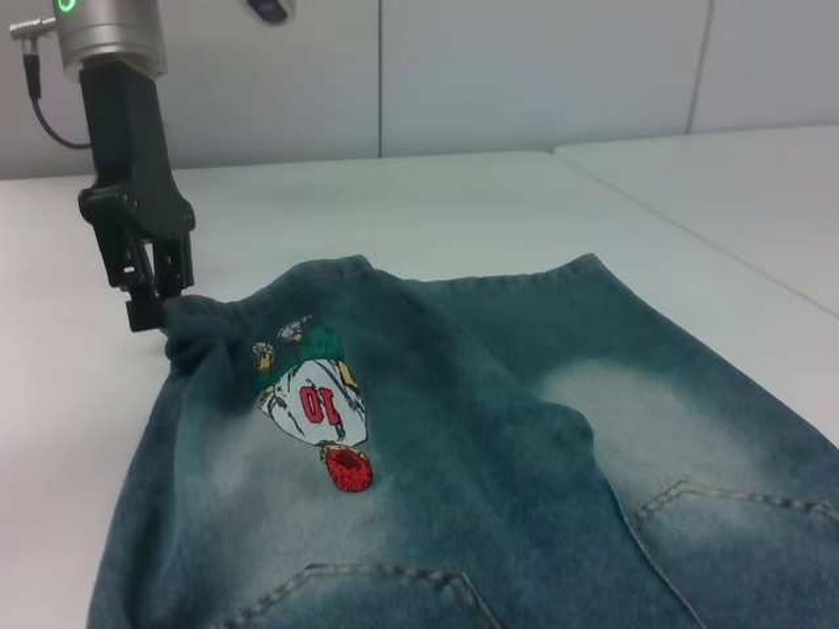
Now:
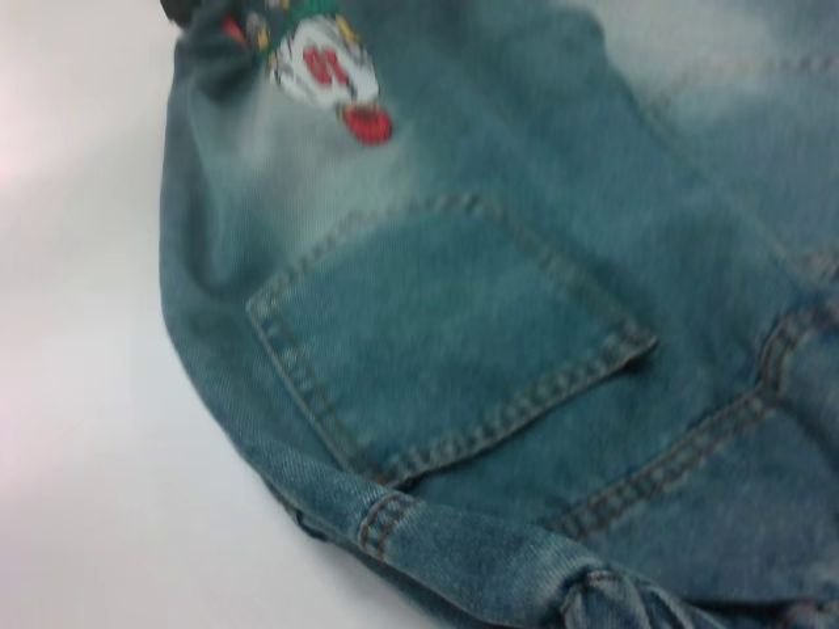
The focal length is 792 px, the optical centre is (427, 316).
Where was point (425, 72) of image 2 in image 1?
[415, 430]
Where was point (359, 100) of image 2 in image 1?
[345, 444]
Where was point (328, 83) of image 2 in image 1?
[318, 421]
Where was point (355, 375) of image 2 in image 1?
out of view
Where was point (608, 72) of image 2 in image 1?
[595, 473]
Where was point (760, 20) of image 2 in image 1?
[741, 451]
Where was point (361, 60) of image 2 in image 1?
[354, 407]
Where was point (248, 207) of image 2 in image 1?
[204, 537]
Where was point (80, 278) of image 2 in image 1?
out of view
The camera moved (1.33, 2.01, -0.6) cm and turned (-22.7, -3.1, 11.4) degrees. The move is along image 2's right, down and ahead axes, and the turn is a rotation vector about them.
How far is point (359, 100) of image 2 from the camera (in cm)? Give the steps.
Same point in image 1: (345, 444)
Lens distortion: small
Without the rotation = (345, 444) rotated by (22.7, 3.1, -11.4) degrees = (383, 137)
Parallax in y = 137 − 100 = 37 px
Pixels from centre = 137 − 316 = -179 px
Depth = (focal length × move down − pixels from centre × move ahead) ÷ parallax = (792 × 2.01 − (-179) × (-0.6)) ÷ 37 = (1591.92 − 107.4) ÷ 37 = 1484.52 ÷ 37 = 40.1 cm
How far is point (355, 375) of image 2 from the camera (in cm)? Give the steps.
Same point in image 1: out of view, so can't triangulate
Depth by eye ≈ 29.9 cm
